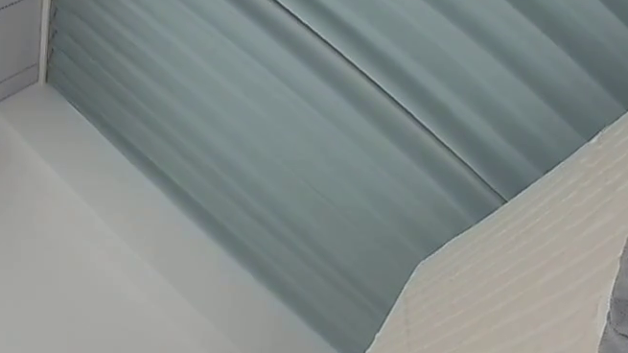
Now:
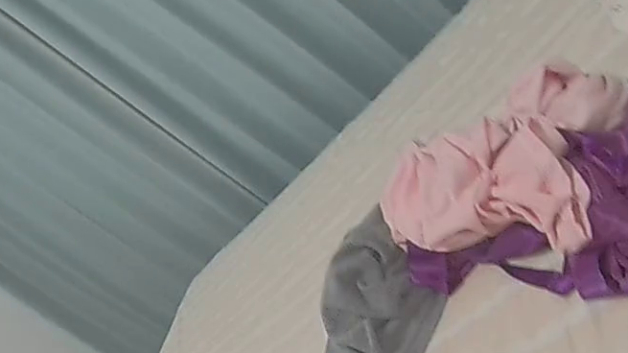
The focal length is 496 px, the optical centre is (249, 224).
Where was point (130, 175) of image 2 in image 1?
[367, 155]
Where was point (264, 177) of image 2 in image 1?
[505, 174]
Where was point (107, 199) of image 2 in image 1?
[340, 175]
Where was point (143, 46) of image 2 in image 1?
[396, 32]
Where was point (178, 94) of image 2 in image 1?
[427, 81]
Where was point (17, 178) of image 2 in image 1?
[254, 147]
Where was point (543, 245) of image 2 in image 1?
out of view
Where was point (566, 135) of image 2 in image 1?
out of view
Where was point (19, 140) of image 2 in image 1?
[261, 111]
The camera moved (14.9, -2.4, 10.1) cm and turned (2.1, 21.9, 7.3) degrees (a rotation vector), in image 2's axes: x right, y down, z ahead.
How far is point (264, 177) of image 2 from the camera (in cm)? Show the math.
In image 1: (505, 174)
Lens distortion: too large to triangulate
Estimated depth ≈ 190.4 cm
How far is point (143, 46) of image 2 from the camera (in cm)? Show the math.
In image 1: (396, 32)
Lens distortion: too large to triangulate
Estimated depth ≈ 169.0 cm
